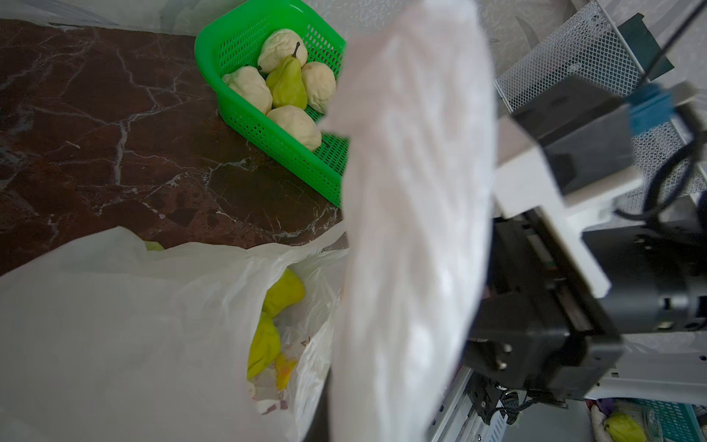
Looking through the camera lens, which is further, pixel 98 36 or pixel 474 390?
pixel 474 390

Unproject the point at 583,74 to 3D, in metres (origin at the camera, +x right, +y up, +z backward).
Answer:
(0.437, 0.257, -0.468)

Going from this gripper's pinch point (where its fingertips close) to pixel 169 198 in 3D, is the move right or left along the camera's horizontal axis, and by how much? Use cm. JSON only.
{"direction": "left", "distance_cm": 22.9}

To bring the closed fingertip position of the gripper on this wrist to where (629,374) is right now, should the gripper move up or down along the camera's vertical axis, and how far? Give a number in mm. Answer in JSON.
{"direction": "down", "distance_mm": 148}

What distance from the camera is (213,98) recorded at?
387mm

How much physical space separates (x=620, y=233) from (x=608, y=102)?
104mm

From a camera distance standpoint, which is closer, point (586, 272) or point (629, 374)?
point (586, 272)

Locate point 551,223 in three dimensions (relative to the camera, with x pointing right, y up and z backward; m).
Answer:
(0.082, -0.001, -0.102)

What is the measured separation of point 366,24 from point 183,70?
45.3cm

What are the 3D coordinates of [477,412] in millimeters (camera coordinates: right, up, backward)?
(233, -336, -459)

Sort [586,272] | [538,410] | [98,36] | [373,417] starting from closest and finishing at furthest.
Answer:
[373,417] < [586,272] < [98,36] < [538,410]

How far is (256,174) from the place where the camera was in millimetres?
385

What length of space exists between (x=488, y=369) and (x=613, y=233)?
104 mm

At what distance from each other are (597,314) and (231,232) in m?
0.357

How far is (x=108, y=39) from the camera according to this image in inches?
13.09

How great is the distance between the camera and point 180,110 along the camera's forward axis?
354mm

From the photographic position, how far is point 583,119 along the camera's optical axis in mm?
80

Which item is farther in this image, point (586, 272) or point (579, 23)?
point (579, 23)

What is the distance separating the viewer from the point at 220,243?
0.325 m

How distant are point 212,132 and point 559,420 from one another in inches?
37.38

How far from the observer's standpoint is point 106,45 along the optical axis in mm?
329

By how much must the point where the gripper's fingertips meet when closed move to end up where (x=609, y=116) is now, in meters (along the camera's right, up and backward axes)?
(0.084, 0.082, 0.015)

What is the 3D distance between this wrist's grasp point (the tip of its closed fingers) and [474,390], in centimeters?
50.9

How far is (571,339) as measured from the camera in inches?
4.53

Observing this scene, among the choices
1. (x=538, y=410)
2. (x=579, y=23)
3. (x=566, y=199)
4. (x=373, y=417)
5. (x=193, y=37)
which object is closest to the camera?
(x=373, y=417)

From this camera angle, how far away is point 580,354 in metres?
0.113

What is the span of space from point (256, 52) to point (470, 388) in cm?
68.3
